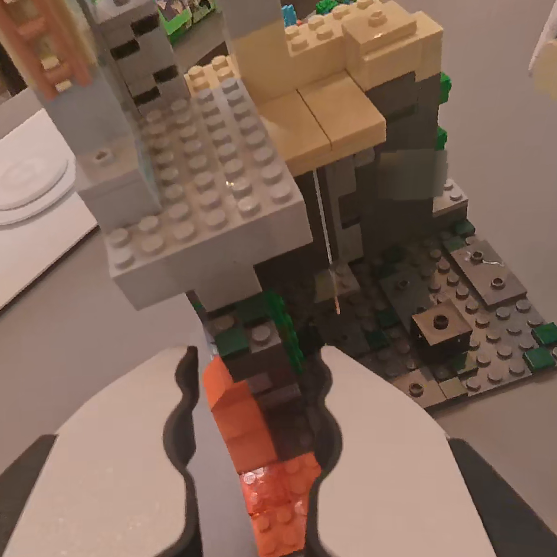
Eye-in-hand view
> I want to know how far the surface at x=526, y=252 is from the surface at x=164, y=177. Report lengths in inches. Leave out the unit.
6.3
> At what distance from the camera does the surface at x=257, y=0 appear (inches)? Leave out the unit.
5.9
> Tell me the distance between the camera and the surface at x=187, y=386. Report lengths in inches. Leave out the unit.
4.4
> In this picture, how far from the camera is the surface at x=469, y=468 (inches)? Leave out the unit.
3.2
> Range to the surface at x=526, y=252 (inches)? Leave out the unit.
8.5
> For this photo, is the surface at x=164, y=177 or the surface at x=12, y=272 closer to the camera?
surface at x=164, y=177
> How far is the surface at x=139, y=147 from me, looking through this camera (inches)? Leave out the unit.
5.0
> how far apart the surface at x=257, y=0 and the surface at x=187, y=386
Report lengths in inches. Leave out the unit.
4.2
